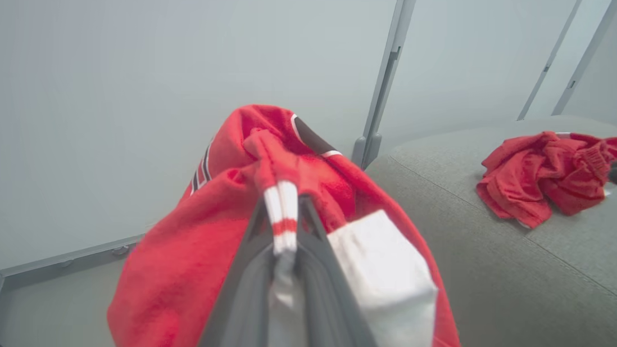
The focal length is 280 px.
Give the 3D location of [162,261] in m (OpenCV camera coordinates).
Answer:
(-0.055, 0.034, 0.099)

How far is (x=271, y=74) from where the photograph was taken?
0.615 m

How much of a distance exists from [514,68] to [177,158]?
1398mm

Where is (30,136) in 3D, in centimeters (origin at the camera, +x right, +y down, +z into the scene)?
(-46.4, -6.3, 41.3)

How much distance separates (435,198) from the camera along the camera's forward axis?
472 mm

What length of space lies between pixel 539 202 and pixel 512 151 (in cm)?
8.2

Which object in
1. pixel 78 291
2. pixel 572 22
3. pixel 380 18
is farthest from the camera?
pixel 572 22

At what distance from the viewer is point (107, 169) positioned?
508mm

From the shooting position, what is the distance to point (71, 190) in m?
0.488

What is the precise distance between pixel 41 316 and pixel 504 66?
1671 mm

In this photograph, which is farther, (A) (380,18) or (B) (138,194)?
(A) (380,18)

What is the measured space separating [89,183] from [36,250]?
0.188m

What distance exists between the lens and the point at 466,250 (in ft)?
1.388

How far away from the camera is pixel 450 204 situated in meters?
0.454

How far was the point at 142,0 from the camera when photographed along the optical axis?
41.9 centimetres

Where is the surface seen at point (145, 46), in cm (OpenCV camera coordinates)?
(-27.9, -21.9, 45.3)

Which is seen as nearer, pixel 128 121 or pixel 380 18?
pixel 128 121

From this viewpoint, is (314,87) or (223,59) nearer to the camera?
(223,59)

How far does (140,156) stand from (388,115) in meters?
0.737

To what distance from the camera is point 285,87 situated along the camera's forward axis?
652 millimetres

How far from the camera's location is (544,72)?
1392 mm

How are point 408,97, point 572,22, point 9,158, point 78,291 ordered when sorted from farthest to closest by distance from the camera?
point 572,22
point 408,97
point 78,291
point 9,158

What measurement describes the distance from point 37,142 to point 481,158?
2.579ft
